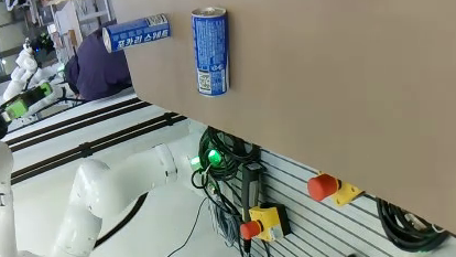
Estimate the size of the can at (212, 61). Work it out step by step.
True size ≈ 14.1 cm
Opposite edges: (209, 7), (214, 95)
Size in pixels = √((214 − 209)² + (95 − 7)²) = 88 px
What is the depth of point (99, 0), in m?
4.163
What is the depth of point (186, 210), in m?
1.917
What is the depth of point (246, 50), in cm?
55.5
